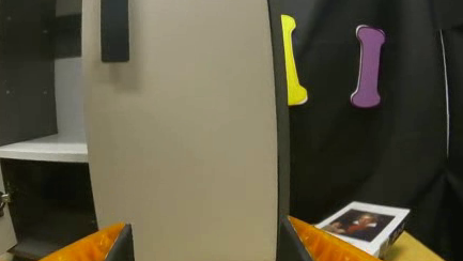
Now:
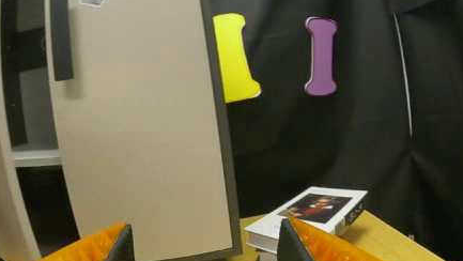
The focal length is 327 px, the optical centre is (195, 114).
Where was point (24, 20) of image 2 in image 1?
[63, 5]
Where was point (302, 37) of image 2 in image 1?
[350, 46]
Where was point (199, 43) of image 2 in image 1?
[264, 31]
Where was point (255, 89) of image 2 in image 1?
[302, 95]
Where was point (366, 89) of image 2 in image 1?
[408, 104]
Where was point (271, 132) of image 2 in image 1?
[312, 142]
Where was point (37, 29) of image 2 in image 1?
[76, 15]
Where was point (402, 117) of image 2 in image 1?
[441, 134]
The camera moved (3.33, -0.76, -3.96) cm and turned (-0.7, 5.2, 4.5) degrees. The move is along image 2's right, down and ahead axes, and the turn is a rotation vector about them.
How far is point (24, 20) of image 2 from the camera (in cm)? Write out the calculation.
In image 1: (63, 5)
Lens distortion: too large to triangulate
Depth by eye ≈ 72.8 cm
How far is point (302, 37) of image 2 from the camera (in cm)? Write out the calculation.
In image 1: (350, 46)
Lens distortion: too large to triangulate
Depth by eye ≈ 90.9 cm
